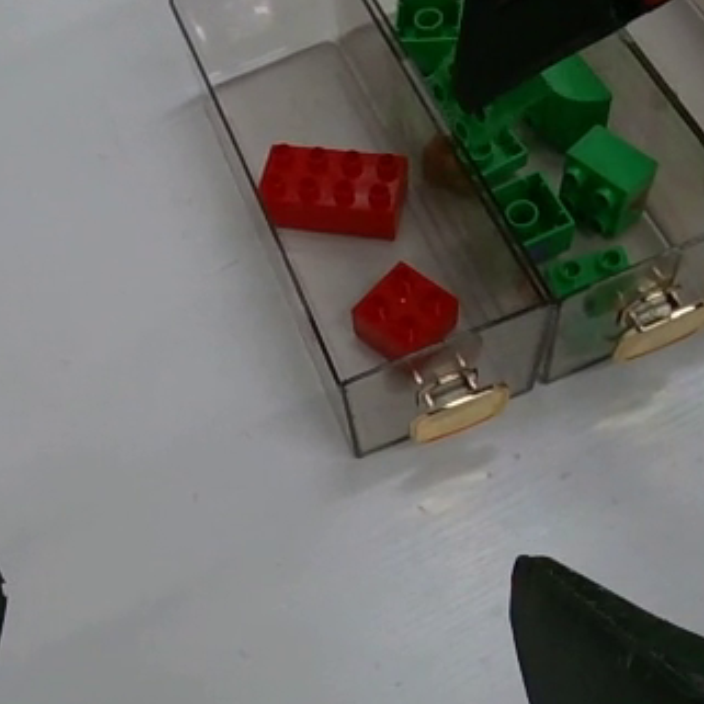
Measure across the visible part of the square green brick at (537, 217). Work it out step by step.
Physical size ≈ 3.8 cm
Opposite edges: (513, 181), (560, 252)
Size in pixels = √((560 − 513)² + (252 − 181)²) = 85 px
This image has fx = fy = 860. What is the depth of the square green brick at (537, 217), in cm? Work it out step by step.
Depth = focal length × physical size / size in pixels = 860 × 3.8 / 85 = 38.4 cm
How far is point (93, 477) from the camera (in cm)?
37.1
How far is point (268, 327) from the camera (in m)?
0.384
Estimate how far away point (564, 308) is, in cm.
29.7
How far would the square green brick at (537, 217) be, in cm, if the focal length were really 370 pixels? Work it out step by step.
Depth = focal length × physical size / size in pixels = 370 × 3.8 / 85 = 16.5 cm
